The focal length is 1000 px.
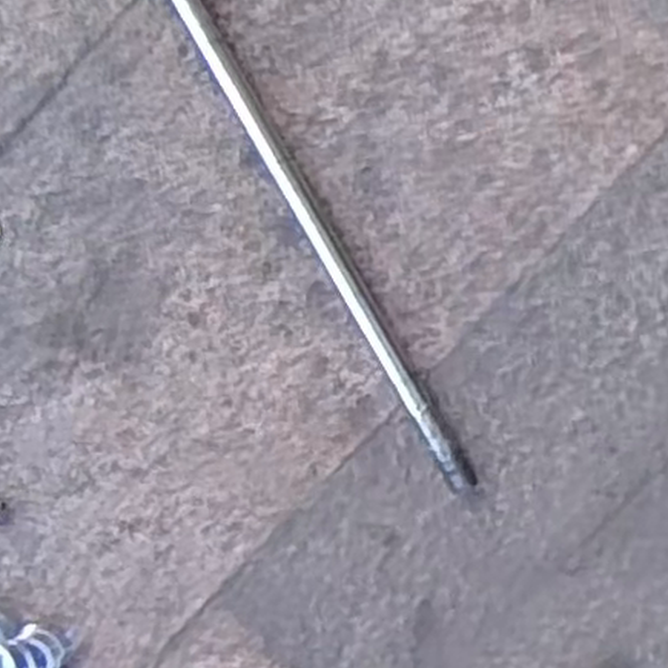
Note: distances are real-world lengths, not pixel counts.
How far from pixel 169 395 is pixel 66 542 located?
82 millimetres

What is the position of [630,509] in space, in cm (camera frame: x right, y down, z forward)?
(12.9, 7.7, 45.3)

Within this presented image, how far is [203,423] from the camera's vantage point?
0.437m

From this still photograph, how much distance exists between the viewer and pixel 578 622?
459 millimetres

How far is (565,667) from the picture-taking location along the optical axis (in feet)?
1.509

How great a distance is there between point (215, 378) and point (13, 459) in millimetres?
98

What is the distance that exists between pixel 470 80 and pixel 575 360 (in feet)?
0.419

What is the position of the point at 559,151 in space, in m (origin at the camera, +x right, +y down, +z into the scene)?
(0.095, -0.077, 0.434)

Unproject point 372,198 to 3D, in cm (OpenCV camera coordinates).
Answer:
(1.6, -5.8, 43.1)

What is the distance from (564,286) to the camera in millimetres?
440

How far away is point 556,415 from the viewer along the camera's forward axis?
44.6cm

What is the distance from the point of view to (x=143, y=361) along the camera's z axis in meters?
0.433

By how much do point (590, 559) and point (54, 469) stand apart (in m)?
0.241

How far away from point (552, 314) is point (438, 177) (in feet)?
0.251

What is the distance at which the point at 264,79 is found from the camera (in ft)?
1.381

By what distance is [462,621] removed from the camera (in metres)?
0.455

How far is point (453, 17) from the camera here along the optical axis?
0.424m

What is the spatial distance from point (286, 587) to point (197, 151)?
197 mm
